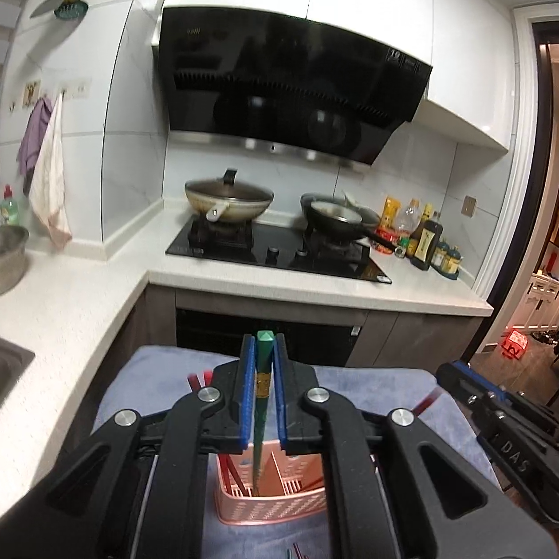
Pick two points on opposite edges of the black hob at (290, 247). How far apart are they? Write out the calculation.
True size ≈ 72.5 cm
Endpoints: (178, 232), (371, 259)
Size in pixels = √((371 - 178)² + (259 - 232)²) = 195 px
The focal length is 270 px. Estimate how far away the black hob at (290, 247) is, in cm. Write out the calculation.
Depth = focal length · true size / size in pixels = 270 · 72.5 / 195 = 100.4 cm
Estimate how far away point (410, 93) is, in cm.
68.9
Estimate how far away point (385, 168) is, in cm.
118.0
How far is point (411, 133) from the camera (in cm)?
109.7
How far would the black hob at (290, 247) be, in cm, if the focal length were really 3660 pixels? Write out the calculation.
Depth = focal length · true size / size in pixels = 3660 · 72.5 / 195 = 1360.8 cm
